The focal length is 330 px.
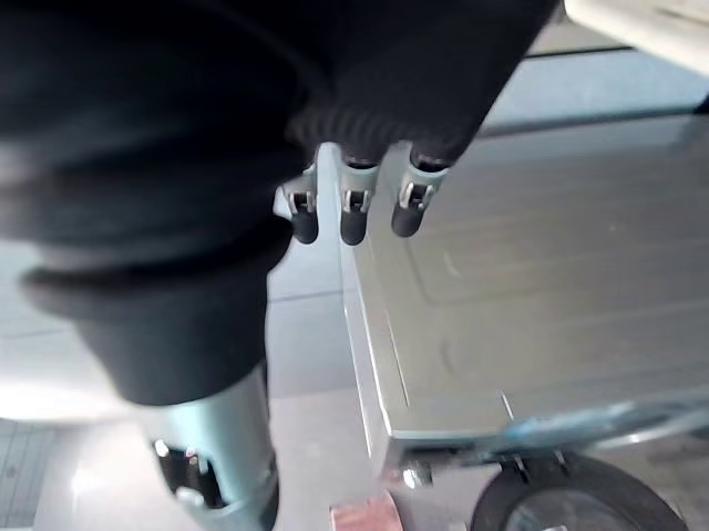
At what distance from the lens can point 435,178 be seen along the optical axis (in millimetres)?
129

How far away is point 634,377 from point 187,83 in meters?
0.488

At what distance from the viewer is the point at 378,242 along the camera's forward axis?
0.511 meters

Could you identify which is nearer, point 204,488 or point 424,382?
point 204,488

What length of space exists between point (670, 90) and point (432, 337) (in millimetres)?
739

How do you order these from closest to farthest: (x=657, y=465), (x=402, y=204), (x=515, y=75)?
(x=402, y=204)
(x=515, y=75)
(x=657, y=465)

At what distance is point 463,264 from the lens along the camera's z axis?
0.471m

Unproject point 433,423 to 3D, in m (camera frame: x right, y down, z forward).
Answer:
(0.097, 0.159, 0.368)

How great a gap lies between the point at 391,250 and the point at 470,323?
0.504ft

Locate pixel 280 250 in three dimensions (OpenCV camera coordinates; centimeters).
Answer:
(-1.4, -0.6, 7.3)

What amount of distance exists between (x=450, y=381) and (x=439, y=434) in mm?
60

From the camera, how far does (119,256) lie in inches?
2.13

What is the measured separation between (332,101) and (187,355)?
0.176 ft

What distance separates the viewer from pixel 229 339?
6.6 cm

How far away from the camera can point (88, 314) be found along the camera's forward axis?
0.055 m

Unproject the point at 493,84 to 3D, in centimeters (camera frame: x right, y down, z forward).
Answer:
(3.1, -4.0, 7.0)

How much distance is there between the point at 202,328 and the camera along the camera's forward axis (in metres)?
0.061

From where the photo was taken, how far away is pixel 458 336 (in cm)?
41.6

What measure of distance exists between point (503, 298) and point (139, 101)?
45.9cm

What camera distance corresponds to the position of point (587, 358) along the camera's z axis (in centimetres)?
38.3

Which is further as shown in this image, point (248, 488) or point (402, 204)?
point (402, 204)

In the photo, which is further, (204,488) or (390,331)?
(390,331)

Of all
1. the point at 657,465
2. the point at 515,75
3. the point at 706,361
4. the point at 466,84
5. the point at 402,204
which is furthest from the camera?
the point at 657,465
